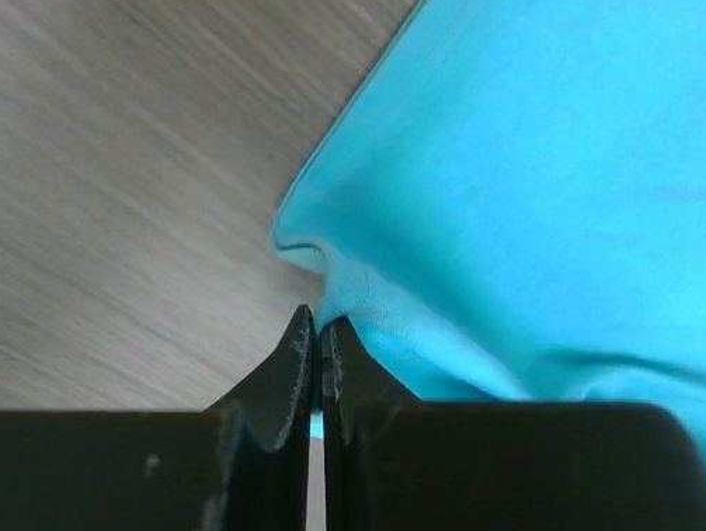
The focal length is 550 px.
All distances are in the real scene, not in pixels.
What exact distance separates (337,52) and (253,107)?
0.116ft

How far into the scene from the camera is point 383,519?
0.035m

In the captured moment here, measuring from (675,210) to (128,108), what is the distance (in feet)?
0.748

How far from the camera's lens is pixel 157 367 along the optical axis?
0.233 metres

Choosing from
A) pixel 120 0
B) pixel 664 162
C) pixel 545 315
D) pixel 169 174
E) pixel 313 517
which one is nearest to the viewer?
pixel 313 517

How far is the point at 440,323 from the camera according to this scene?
0.747ft

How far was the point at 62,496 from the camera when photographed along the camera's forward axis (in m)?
0.031

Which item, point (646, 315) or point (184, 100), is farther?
point (646, 315)

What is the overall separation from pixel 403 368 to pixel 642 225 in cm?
12.3

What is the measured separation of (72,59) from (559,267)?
0.208 metres

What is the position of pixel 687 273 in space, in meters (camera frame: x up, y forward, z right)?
(-0.004, 0.259, 0.155)

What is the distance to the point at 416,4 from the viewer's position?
7.42 inches

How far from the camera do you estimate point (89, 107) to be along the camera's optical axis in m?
0.183

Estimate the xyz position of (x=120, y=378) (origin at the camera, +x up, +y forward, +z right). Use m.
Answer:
(-0.048, 0.232, -0.099)

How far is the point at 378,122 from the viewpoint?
20.3 centimetres

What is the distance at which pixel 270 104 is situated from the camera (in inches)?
7.64

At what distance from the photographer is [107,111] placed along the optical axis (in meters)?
0.185

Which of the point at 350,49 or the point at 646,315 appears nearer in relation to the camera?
the point at 350,49

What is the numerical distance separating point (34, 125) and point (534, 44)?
17.9 cm

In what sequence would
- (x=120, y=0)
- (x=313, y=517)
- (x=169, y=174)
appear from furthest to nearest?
(x=169, y=174) > (x=120, y=0) > (x=313, y=517)

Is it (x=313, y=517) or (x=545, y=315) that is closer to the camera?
(x=313, y=517)

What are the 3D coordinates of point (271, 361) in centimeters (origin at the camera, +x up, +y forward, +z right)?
(-1.8, 10.5, -1.6)

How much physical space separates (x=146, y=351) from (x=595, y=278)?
0.200 m
